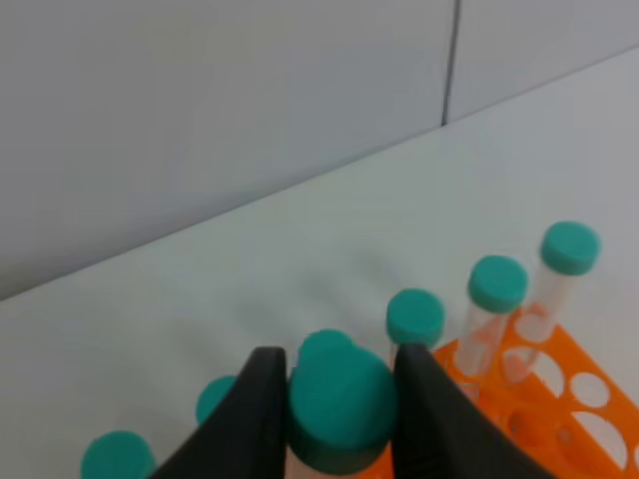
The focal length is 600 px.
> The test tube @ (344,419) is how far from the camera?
about 4.0 inches
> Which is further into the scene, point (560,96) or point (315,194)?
point (560,96)
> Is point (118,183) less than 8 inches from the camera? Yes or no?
no
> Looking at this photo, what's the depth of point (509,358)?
about 10.7 inches
